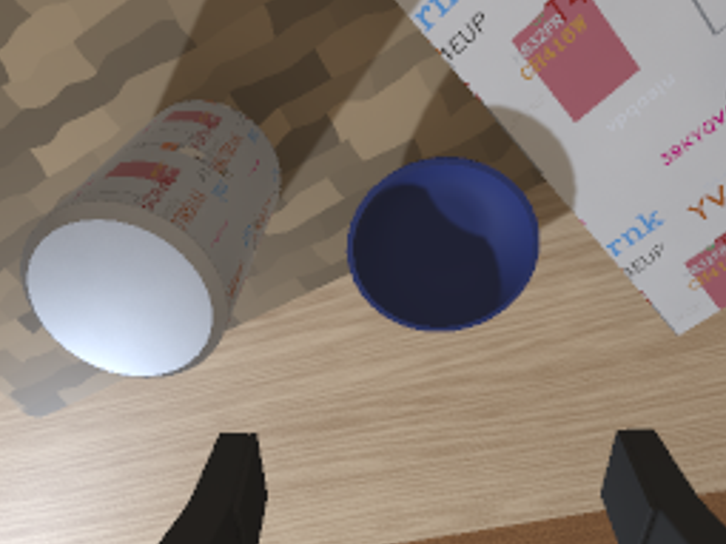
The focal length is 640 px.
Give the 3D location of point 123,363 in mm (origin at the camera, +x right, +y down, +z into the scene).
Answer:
(-81, 32, 219)

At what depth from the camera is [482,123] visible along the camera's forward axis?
29.8 centimetres

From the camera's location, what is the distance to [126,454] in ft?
1.353

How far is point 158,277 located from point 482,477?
28.2cm

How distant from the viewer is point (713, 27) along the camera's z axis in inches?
10.22

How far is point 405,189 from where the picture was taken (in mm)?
308

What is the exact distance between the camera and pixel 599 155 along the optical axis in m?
0.285

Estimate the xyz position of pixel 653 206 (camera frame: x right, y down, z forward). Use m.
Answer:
(0.132, -0.028, 0.295)

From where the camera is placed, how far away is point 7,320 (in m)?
0.363

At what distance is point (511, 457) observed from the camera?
0.398 m

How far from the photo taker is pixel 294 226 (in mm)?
327
